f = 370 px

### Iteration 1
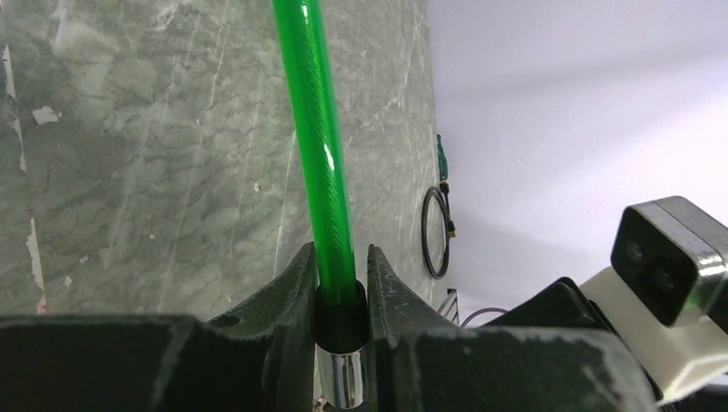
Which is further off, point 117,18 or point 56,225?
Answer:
point 117,18
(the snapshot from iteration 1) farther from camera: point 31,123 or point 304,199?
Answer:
point 304,199
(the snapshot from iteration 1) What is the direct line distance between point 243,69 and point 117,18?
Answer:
approximately 3.0 inches

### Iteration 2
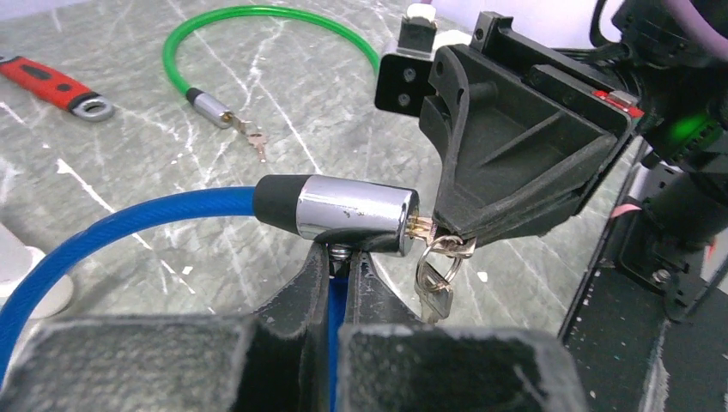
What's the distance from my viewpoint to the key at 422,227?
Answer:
approximately 5.2 inches
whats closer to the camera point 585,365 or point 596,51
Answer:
point 596,51
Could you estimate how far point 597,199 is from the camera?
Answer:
approximately 16.1 inches

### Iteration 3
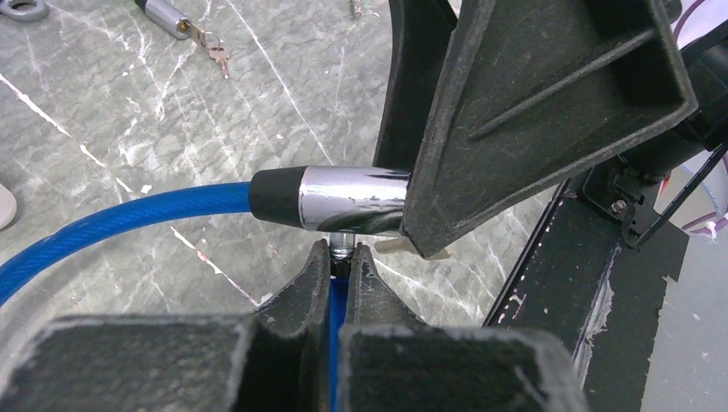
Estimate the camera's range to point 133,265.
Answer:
approximately 9.5 inches
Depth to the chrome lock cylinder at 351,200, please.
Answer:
approximately 4.9 inches
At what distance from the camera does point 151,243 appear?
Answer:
approximately 9.9 inches
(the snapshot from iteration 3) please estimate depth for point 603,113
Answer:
approximately 4.1 inches
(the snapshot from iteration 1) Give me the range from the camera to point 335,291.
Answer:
approximately 4.3 inches

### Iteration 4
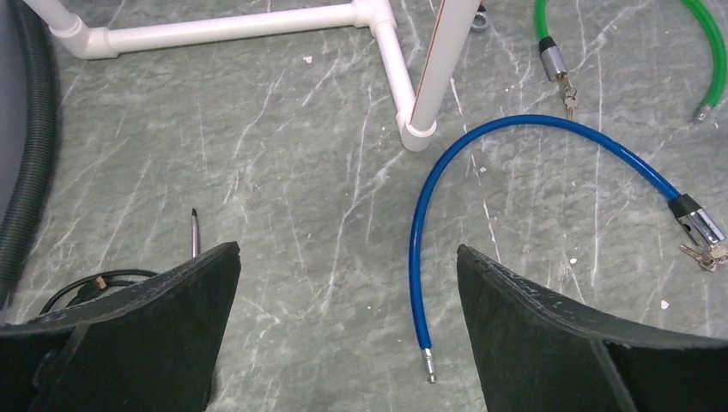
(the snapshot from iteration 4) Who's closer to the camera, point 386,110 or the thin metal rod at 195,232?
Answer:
the thin metal rod at 195,232
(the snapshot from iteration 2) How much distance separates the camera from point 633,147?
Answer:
approximately 19.0 inches
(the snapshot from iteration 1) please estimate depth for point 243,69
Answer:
approximately 8.8 inches
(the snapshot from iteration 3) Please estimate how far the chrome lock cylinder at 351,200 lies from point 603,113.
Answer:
approximately 3.1 inches
